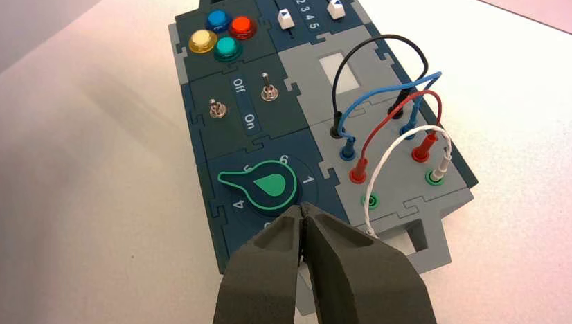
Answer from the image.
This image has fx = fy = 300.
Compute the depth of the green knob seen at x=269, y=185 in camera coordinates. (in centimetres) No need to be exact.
The green knob seen at x=269, y=185 sits about 23 centimetres away.
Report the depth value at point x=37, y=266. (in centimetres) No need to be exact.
It's about 34 centimetres away.
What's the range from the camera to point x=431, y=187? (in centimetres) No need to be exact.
About 23 centimetres.
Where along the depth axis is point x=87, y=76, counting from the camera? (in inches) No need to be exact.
Its depth is about 18 inches.
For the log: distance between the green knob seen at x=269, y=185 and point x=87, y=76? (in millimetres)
403 millimetres
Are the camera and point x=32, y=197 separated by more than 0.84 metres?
No.
